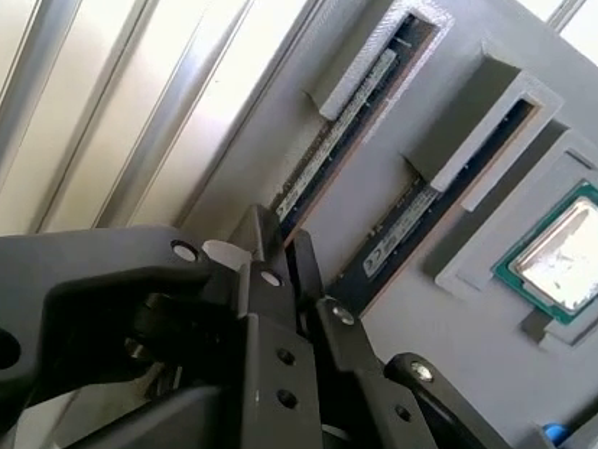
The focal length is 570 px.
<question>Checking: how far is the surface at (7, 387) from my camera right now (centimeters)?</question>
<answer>6.0 centimeters</answer>
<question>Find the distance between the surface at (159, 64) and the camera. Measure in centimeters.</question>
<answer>16.1 centimeters</answer>
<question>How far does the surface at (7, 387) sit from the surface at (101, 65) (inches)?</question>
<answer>4.8 inches</answer>
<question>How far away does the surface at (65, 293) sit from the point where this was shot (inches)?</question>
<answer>3.2 inches</answer>
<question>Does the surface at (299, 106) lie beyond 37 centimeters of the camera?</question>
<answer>no</answer>
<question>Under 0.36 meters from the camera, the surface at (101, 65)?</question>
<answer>yes</answer>
